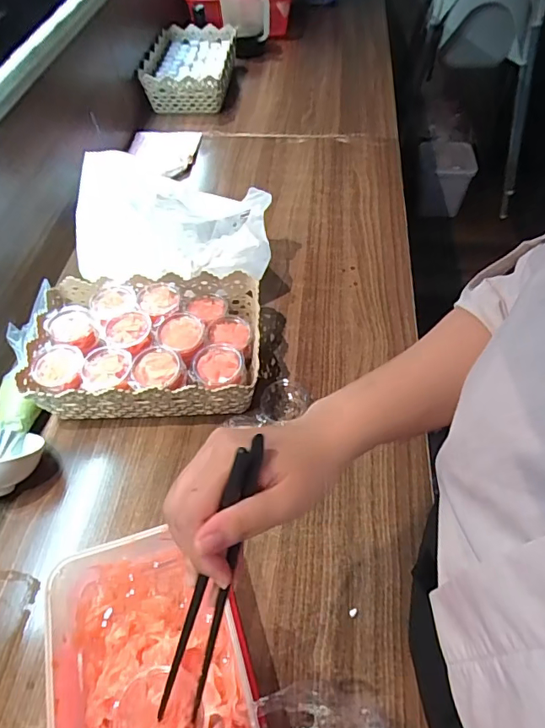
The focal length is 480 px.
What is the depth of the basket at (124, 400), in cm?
65.3
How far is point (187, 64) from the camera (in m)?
1.114
